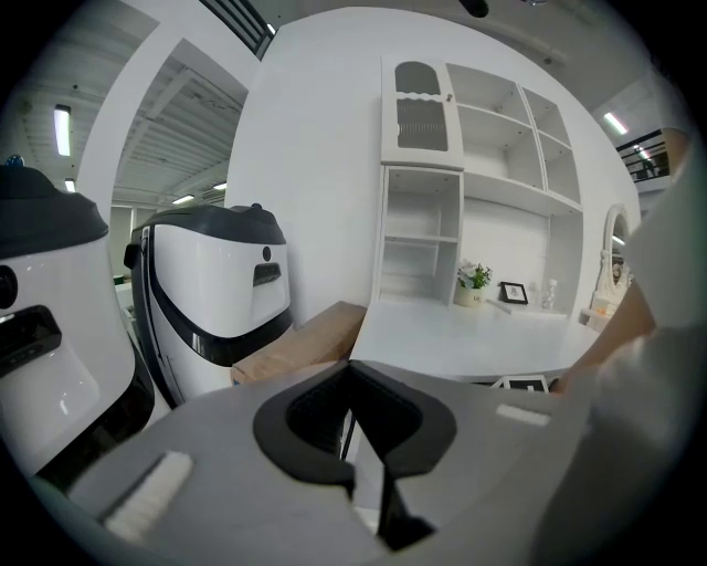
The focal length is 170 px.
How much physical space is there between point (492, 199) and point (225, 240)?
108.6 centimetres

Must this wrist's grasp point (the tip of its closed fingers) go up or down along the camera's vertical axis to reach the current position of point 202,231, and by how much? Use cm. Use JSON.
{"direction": "up", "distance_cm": 18.2}

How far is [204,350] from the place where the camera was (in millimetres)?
357

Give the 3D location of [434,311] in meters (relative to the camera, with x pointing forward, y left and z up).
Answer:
(0.529, -0.282, -0.104)

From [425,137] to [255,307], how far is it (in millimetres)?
836

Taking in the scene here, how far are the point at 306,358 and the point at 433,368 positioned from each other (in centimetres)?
28.3

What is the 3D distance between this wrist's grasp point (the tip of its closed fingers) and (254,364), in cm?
33.5

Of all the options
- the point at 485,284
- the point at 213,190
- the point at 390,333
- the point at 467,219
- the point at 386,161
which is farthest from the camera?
the point at 213,190

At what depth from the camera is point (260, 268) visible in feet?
1.706

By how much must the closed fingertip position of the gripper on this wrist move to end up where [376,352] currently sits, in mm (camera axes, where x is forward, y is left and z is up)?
(187, -37, -81)

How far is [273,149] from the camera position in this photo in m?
0.825

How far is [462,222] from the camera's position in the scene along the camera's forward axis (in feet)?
1.606

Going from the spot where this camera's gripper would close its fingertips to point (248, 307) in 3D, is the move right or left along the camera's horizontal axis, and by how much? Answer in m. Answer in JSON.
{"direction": "left", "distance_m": 0.332}

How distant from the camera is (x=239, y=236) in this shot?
0.424 m

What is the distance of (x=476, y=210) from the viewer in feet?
2.221

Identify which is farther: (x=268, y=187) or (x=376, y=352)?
(x=268, y=187)

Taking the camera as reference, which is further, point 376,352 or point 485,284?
point 485,284

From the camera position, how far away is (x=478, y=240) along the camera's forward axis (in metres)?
0.699

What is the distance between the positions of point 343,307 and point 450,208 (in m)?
0.626

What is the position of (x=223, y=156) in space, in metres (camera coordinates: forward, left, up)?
(2.046, 2.220, 2.155)

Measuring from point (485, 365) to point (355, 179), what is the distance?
0.870 meters

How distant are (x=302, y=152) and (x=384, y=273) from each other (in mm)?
829

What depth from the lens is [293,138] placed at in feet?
2.576

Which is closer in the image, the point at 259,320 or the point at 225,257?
the point at 225,257

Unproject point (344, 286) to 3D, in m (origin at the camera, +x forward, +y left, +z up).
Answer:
(0.863, 0.041, -0.033)

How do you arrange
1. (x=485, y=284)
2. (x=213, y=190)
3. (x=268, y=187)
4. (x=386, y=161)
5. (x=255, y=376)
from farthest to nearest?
(x=213, y=190) → (x=268, y=187) → (x=485, y=284) → (x=386, y=161) → (x=255, y=376)

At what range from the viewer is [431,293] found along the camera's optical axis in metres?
0.761
